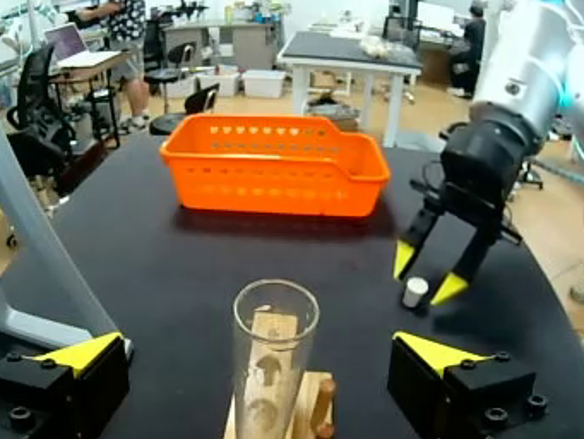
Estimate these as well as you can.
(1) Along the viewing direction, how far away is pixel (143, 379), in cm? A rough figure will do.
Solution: Roughly 27 cm.
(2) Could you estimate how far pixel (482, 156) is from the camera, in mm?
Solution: It's about 273 mm away.
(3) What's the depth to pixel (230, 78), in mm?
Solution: That's 3318 mm.
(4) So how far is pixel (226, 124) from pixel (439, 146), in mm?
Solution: Looks like 2294 mm.
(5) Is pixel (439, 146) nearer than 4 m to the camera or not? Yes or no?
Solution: Yes
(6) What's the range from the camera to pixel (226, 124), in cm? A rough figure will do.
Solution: The depth is 55 cm.
